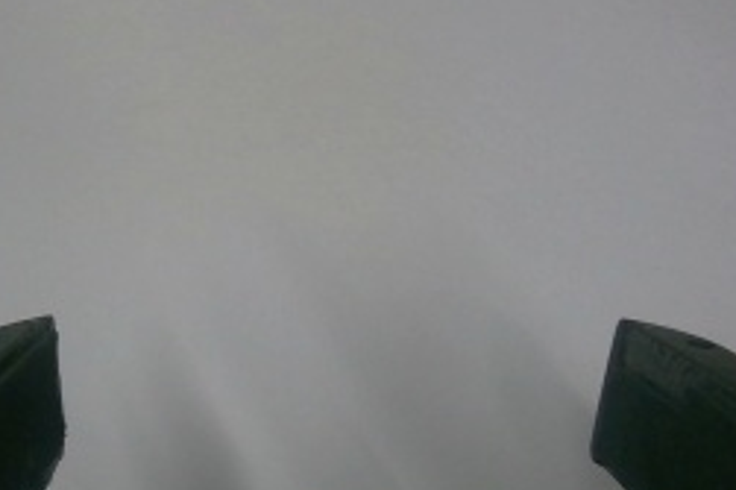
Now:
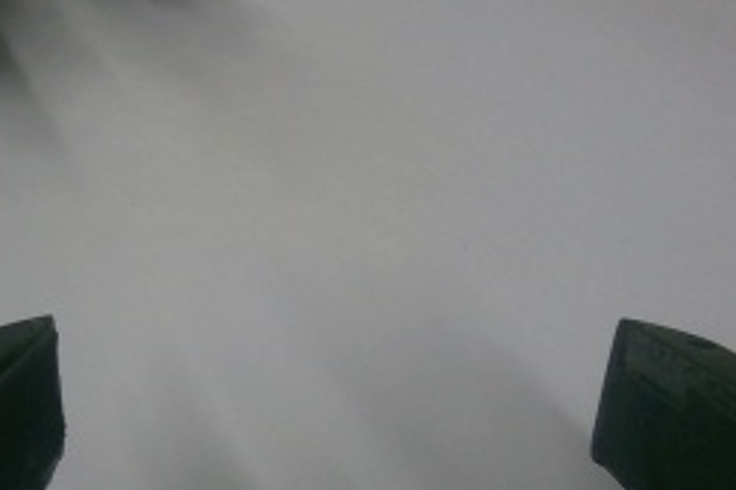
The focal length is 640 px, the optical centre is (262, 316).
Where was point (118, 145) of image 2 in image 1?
[113, 87]
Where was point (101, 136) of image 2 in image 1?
[95, 77]
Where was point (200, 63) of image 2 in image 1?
[202, 2]
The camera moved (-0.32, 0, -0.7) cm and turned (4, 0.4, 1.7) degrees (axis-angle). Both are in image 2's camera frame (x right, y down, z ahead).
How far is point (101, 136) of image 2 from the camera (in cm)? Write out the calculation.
In image 1: (95, 77)
Lens distortion: small
Without the rotation = (95, 77) rotated by (-4, -0.4, -1.7) degrees = (88, 131)
Disparity in x = 88 - 101 = -13 px
Pixels from centre = 88 - 262 = -174 px
Depth = (focal length * move right - pixels from centre * move ahead) / disparity = (640 * (-0.32) - (-174) * (-0.7)) / (-13) = (-204.8 - 121.8) / (-13) = -326.6 / (-13) = 25.1 cm
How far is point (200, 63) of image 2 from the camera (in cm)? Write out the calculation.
In image 1: (202, 2)
Lens distortion: small
Without the rotation = (202, 2) rotated by (-4, -0.4, -1.7) degrees = (191, 57)
Disparity in x = 191 - 200 = -9 px, too small to triangulate
Depth ≈ 27.2 cm
